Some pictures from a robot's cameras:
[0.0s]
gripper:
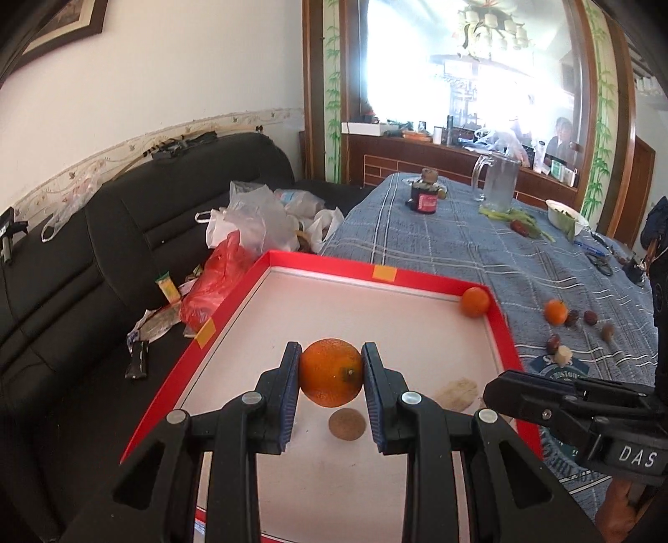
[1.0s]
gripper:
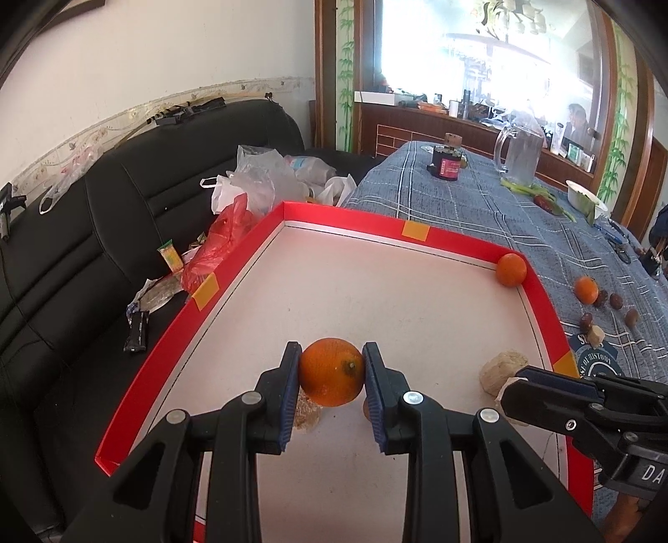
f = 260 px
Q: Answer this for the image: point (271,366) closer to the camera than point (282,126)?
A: Yes.
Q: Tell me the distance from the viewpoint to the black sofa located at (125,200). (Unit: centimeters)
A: 59.6 centimeters.
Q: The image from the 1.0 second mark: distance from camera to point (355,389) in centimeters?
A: 10.4 centimeters.
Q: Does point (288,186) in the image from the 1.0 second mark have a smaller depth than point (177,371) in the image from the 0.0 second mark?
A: No.
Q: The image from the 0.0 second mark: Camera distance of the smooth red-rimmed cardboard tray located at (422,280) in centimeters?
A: 27.3 centimeters.
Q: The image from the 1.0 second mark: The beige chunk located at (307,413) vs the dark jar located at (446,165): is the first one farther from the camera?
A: No.
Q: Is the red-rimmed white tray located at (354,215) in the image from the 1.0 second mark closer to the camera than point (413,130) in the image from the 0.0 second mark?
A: Yes.
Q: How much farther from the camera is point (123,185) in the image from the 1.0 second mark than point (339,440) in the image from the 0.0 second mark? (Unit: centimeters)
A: 43.6 centimeters.
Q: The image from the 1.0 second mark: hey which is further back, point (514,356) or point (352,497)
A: Point (514,356).
